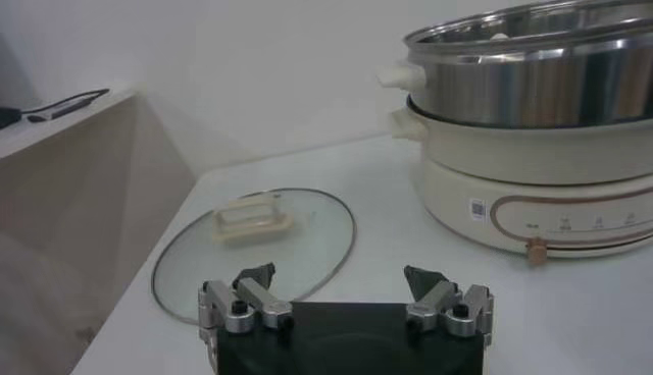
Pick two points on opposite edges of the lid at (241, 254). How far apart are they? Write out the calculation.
True span: about 28.2 cm
Edges: (152, 275), (355, 228)
Span in pixels = sqrt((355 - 152)^2 + (275 - 228)^2) = 208 px
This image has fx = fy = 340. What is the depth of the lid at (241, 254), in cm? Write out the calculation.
Distance = focal length * true span / span in pixels = 340 * 28.2 / 208 = 46.1 cm
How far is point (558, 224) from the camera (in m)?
0.31
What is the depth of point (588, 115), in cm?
25.3
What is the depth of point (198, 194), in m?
0.66
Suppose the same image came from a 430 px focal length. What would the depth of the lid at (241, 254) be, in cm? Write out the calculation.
Distance = focal length * true span / span in pixels = 430 * 28.2 / 208 = 58.3 cm
